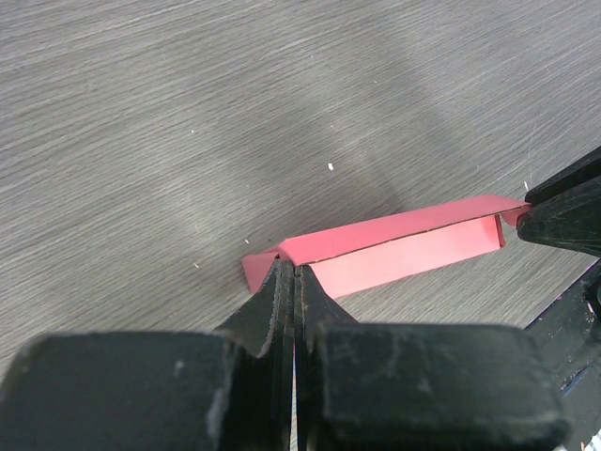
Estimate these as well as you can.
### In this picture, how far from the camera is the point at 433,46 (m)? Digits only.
0.309

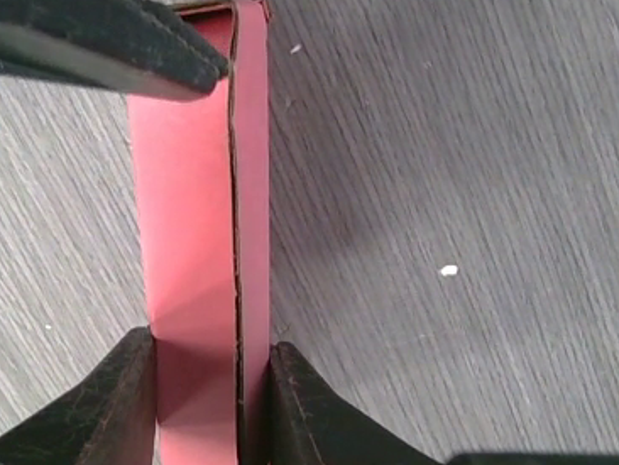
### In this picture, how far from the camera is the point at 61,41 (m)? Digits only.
0.062

